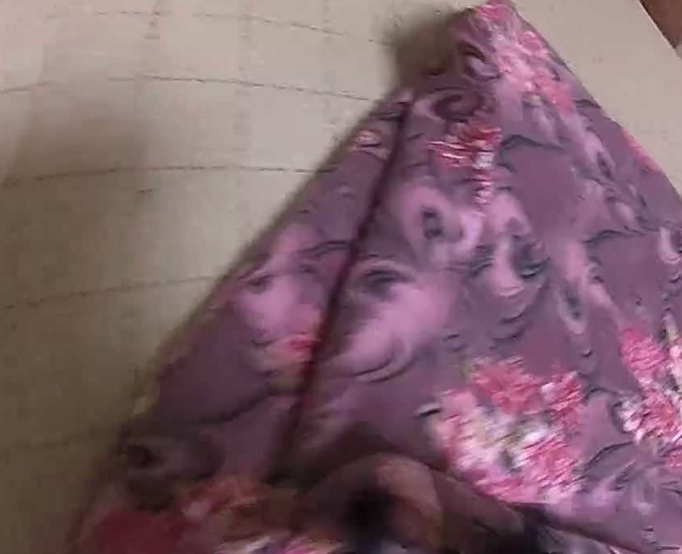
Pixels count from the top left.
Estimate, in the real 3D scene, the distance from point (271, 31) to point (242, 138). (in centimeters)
6.2 cm
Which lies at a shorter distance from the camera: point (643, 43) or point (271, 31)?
Point (271, 31)
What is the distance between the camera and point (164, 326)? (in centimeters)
15.1 cm
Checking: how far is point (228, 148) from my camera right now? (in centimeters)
17.9 cm
